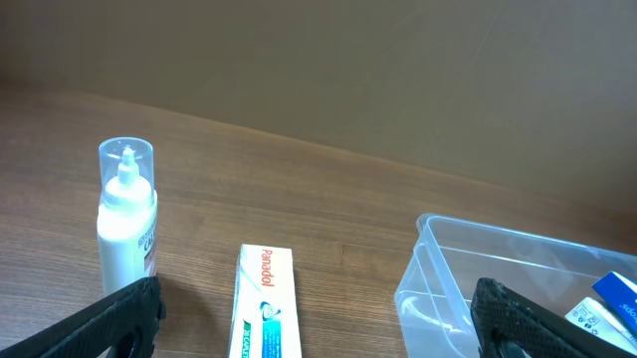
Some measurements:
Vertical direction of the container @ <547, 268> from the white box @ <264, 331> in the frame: up
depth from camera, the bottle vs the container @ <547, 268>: closer
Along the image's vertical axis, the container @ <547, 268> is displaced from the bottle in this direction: down.
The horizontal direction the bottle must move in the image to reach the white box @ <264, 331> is right.
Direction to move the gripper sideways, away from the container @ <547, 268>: left.
